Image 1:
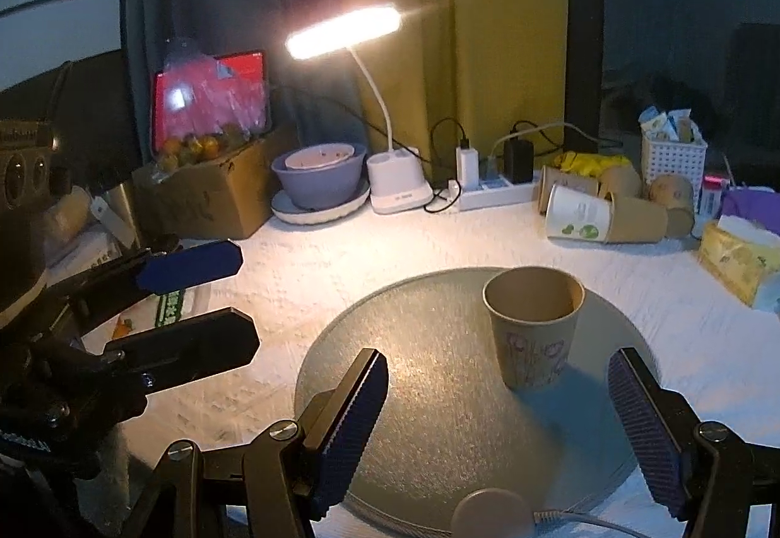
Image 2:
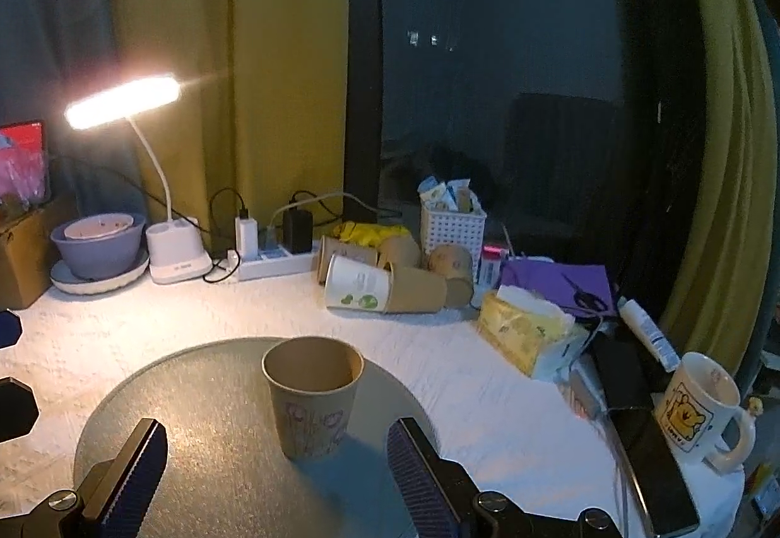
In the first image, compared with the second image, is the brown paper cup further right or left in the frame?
right

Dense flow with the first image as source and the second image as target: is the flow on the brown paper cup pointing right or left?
left

